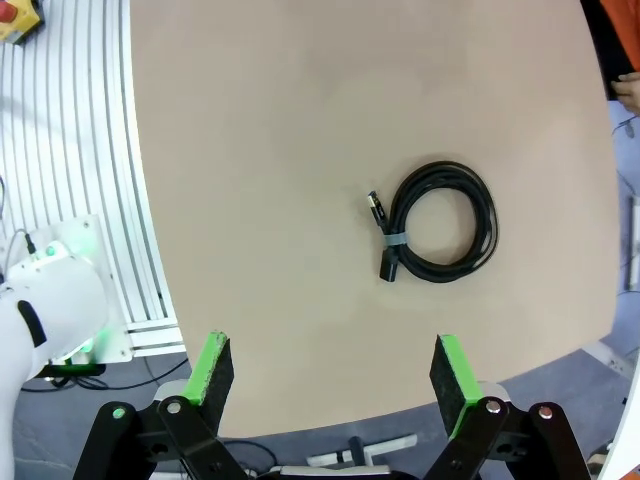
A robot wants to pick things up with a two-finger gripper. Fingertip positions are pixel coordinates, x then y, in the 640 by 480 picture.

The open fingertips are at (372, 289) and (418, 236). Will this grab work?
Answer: Yes

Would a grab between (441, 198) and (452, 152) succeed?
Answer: Yes

